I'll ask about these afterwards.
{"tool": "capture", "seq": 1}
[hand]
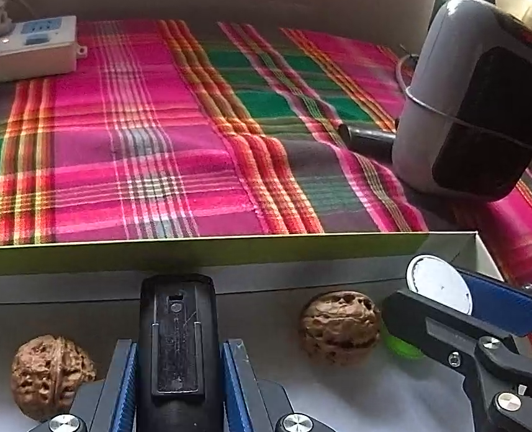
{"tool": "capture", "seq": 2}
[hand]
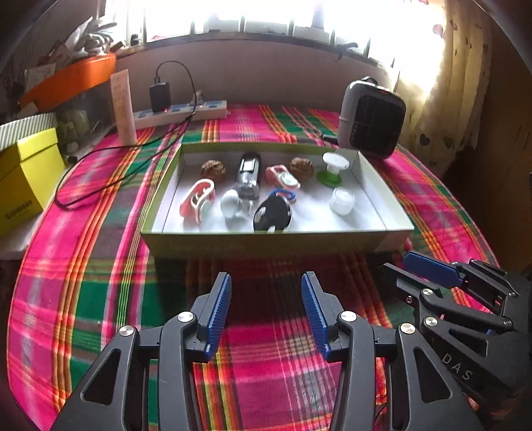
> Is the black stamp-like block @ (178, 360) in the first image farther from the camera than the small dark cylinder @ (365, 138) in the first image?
No.
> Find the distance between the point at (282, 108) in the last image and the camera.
I'd say 477 mm.
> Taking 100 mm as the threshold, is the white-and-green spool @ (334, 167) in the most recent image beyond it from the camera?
Yes.
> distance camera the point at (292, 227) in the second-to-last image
I'd estimate 190 mm.
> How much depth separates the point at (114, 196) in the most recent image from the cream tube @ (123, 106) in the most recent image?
The gap is 33 mm.
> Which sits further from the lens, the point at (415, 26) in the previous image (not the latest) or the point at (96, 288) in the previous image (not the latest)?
The point at (415, 26) in the previous image (not the latest), it's more distant.
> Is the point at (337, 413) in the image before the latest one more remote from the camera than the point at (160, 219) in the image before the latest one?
No.
